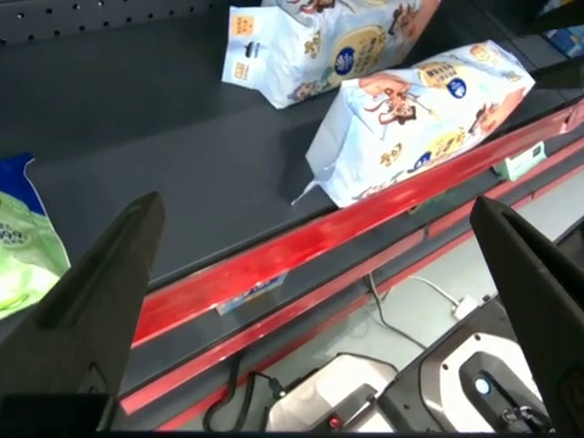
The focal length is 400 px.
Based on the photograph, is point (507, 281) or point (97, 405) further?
point (507, 281)

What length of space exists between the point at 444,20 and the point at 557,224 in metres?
1.272

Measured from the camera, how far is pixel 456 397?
16.36 inches

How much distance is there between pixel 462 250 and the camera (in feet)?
5.054

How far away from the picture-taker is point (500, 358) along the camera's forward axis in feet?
1.469

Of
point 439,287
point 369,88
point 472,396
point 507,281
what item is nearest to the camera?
point 507,281

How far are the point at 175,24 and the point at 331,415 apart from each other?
2.875 feet

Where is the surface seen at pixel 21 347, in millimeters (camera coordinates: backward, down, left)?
(-73, 24, 50)

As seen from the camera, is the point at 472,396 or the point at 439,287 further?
the point at 439,287

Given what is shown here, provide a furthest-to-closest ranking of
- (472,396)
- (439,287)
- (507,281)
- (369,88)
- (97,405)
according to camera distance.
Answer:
(439,287), (472,396), (369,88), (507,281), (97,405)

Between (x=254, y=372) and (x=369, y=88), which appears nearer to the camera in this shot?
(x=369, y=88)

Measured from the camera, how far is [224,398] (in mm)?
1036

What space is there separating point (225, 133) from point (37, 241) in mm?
198

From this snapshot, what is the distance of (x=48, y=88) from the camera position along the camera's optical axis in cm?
38.4

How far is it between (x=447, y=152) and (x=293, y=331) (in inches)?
33.75

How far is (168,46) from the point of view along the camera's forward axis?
1.452 feet

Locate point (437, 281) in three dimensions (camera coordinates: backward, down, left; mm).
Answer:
(-1441, 226, -522)

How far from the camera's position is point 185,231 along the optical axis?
0.346m

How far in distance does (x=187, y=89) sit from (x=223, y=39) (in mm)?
90

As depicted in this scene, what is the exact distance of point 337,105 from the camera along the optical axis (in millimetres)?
342

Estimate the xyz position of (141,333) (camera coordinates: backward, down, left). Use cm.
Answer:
(-31.8, 9.2, 12.0)

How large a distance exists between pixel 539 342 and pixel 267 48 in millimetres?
366

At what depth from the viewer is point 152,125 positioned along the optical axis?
390 millimetres
